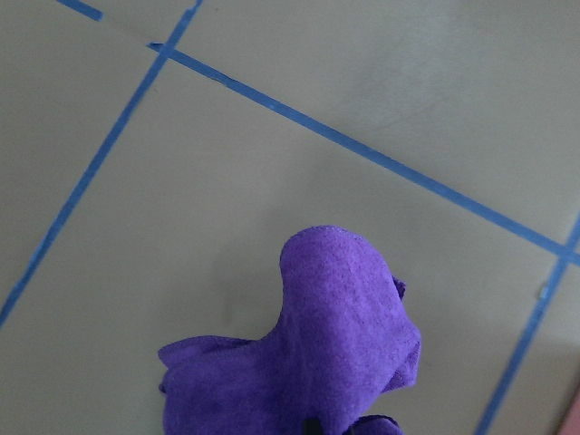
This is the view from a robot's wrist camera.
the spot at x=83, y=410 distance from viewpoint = 34.8 cm
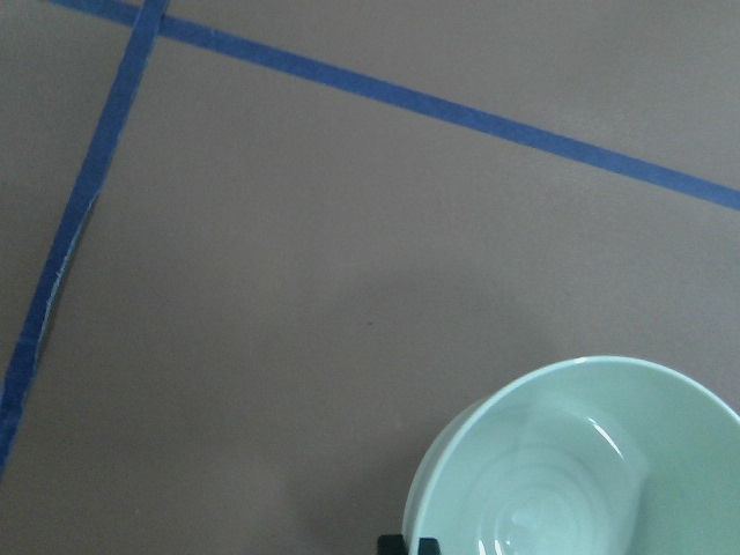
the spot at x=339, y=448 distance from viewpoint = 20.7 cm
